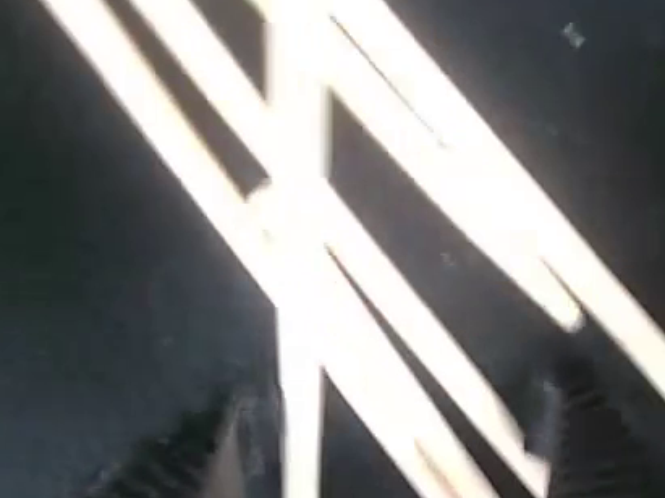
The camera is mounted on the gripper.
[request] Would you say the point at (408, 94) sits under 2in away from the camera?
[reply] no
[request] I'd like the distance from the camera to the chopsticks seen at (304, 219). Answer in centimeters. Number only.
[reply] 10.3
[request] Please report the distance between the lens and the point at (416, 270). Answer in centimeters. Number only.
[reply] 10.7
